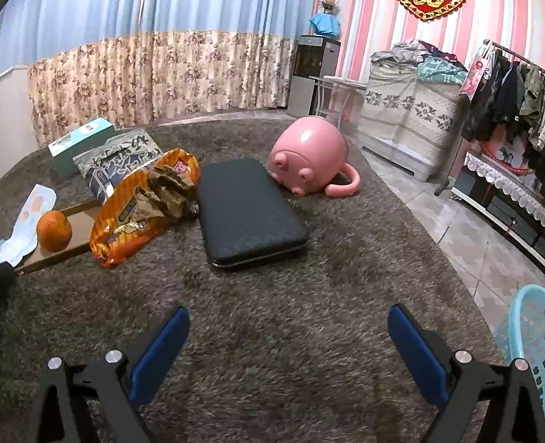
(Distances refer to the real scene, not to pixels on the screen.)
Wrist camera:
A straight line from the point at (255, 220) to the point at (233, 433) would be 15.3 centimetres long.
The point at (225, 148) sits 33.3 centimetres from the camera.
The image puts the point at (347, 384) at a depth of 10.9 centimetres.
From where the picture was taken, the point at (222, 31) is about 184.8 centimetres away.
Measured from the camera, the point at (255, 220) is 19.6 centimetres away.
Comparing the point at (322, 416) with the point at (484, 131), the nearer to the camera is the point at (322, 416).
